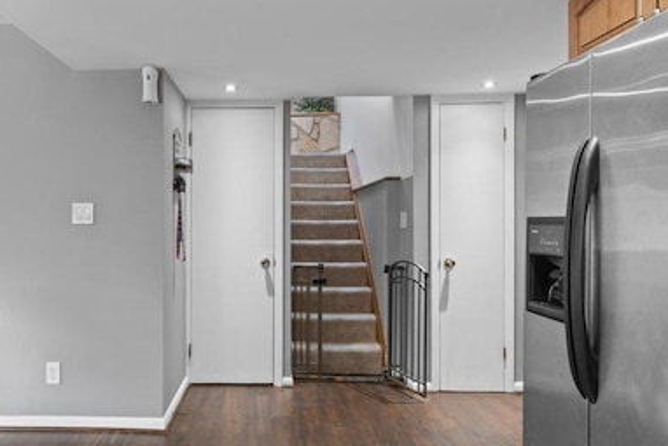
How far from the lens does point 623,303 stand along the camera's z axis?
1.92m

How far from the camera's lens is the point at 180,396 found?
4253 millimetres

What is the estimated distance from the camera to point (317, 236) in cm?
652

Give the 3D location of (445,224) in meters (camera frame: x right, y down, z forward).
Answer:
(0.80, 0.01, 4.75)

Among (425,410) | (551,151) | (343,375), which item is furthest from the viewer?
(343,375)

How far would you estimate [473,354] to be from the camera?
477 centimetres

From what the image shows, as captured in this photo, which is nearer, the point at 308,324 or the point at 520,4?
the point at 520,4

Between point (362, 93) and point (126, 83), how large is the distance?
1740 mm

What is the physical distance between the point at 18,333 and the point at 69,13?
6.55 ft

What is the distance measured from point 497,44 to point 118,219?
234cm

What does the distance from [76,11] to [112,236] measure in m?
1.46

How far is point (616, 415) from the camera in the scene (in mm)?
1958

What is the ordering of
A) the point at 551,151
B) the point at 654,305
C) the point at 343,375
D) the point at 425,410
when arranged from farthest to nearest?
the point at 343,375, the point at 425,410, the point at 551,151, the point at 654,305

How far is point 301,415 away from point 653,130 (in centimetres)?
288

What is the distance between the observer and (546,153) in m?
2.43

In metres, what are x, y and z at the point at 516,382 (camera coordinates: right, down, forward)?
(1.31, 1.16, 4.78)

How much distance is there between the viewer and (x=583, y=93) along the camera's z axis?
218cm

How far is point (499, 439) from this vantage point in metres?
3.74

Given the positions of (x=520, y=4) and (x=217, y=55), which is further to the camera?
(x=217, y=55)

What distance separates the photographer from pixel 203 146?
4688 mm

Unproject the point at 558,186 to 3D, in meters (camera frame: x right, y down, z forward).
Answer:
(0.79, -0.13, 2.34)

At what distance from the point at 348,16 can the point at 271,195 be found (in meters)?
2.13

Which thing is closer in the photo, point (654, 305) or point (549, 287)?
point (654, 305)
